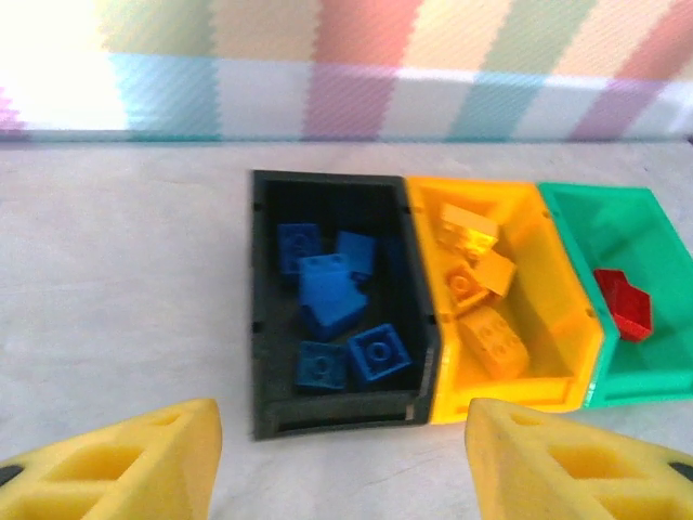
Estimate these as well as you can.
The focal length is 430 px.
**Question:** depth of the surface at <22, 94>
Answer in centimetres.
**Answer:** 36.3 centimetres.

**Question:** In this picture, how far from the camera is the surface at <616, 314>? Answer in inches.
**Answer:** Maybe 13.6 inches.

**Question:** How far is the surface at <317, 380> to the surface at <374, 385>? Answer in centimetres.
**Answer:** Around 4.1 centimetres, point to point.

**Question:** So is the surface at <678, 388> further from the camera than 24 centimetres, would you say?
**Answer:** yes

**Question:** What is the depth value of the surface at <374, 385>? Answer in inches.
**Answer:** Depth: 11.5 inches.

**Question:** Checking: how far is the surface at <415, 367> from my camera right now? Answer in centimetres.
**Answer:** Around 29.1 centimetres.

